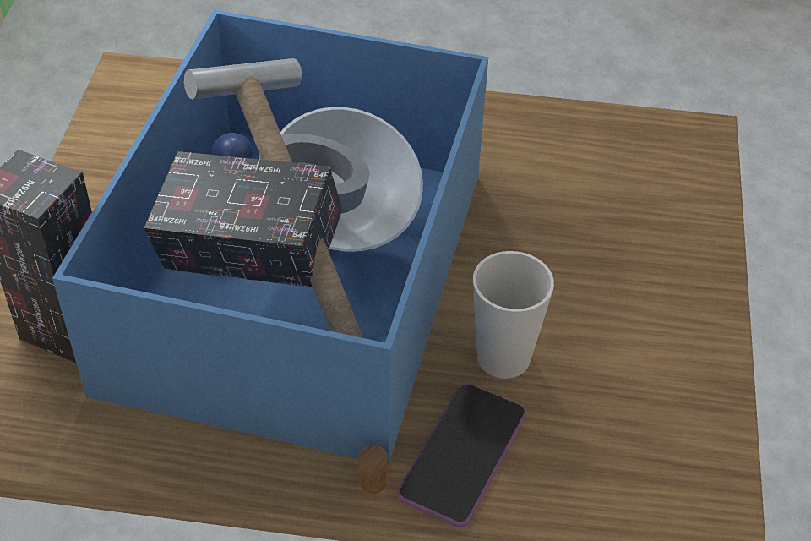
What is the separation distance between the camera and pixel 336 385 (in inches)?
42.60

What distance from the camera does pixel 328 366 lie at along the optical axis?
106.5 centimetres

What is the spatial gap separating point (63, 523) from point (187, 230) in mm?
1233

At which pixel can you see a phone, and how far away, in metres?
[462,455], 1.151 metres

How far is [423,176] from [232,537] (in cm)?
100.1

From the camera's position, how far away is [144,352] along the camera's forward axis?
1119 mm

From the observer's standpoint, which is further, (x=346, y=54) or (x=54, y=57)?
(x=54, y=57)

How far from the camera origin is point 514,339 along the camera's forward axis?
1.167 meters

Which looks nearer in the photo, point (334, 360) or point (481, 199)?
point (334, 360)

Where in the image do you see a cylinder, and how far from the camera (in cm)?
(372, 468), 110.2 cm

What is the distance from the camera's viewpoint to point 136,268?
1245 millimetres

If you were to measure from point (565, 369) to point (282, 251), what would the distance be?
323mm

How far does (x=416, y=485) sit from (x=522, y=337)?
0.555ft

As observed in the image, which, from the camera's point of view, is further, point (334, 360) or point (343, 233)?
point (343, 233)

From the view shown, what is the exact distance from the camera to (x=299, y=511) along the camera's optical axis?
3.665 feet

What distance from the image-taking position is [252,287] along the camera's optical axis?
129.1cm

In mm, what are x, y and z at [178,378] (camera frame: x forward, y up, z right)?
(1135, -98, -206)

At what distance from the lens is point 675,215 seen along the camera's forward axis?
1.379m

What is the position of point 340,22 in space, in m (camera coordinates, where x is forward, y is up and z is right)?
(3.166, 0.629, -0.166)
